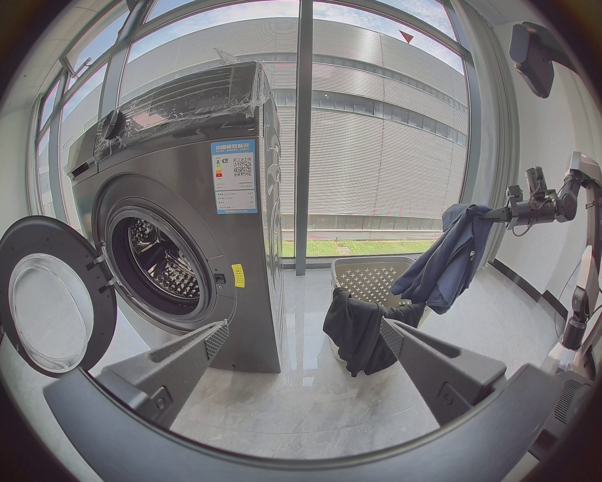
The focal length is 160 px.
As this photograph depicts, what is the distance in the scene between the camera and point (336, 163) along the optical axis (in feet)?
3.120

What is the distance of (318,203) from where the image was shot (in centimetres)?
105.6

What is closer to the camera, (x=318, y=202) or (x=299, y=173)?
(x=299, y=173)

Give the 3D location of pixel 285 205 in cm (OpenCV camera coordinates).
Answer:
(-9.3, -21.5, 99.0)

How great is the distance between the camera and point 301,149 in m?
0.771

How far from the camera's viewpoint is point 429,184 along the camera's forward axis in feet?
3.397

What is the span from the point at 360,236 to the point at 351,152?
0.605 metres

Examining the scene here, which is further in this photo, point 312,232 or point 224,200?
point 312,232

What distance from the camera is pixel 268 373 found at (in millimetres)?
505

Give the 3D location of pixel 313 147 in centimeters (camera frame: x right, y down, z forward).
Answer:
(7.8, -56.1, 90.5)

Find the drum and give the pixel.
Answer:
(160, 263)

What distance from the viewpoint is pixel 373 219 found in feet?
3.743

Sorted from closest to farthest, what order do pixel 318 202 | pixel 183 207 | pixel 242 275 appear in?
pixel 183 207, pixel 242 275, pixel 318 202

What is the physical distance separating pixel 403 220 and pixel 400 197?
203 millimetres

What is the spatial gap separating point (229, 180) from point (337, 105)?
0.973m

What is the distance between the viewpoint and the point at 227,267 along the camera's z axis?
292 millimetres

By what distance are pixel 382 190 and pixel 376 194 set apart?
0.056 m

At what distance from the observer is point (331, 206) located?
107.3cm
